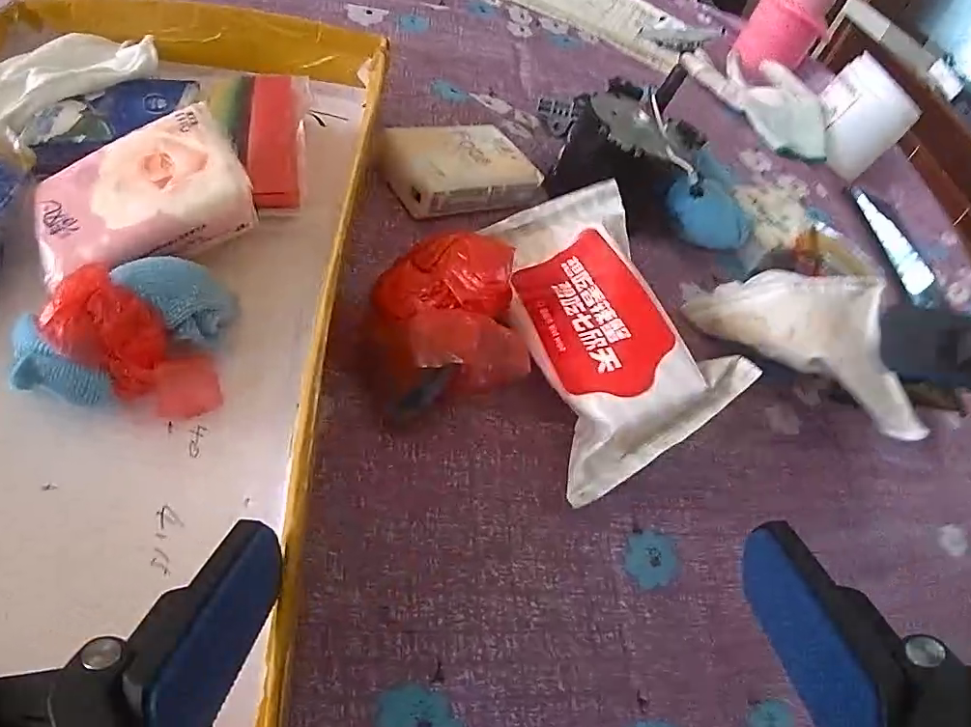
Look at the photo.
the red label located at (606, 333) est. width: 4 cm
